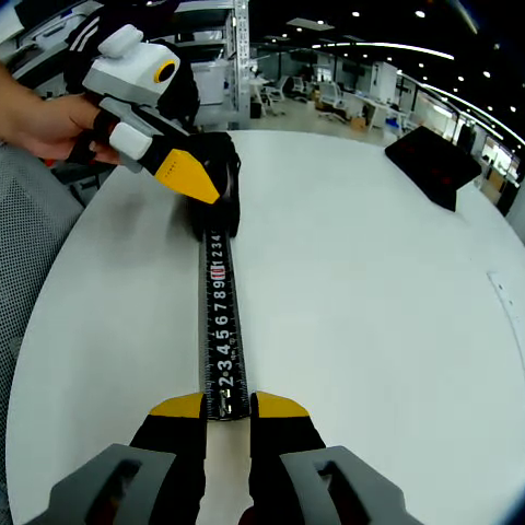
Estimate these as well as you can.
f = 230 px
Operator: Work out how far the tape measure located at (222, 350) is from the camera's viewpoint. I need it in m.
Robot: I'd say 0.124 m.
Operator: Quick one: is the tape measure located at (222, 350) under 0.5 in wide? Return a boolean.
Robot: false
